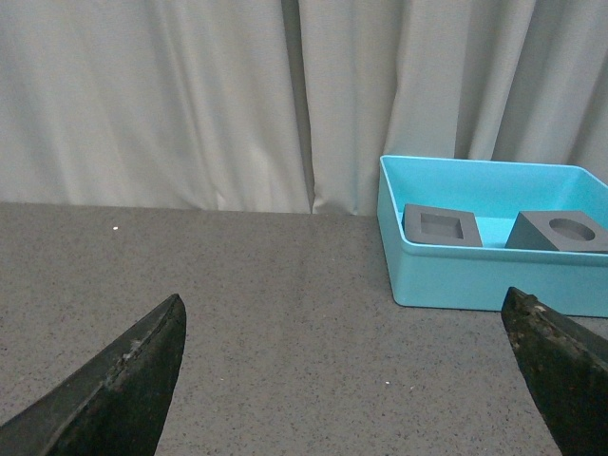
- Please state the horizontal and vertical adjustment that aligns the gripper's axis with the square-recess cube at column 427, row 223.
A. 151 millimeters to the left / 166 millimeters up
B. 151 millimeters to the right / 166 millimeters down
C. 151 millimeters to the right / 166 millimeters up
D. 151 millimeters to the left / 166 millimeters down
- B. 151 millimeters to the right / 166 millimeters down
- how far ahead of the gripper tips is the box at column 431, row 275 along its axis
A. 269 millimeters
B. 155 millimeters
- A. 269 millimeters
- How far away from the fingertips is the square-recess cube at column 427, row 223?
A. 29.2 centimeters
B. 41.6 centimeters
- B. 41.6 centimeters
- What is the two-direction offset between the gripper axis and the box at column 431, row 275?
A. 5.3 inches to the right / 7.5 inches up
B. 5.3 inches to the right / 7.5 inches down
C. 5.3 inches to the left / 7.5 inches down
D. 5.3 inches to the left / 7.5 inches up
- B. 5.3 inches to the right / 7.5 inches down
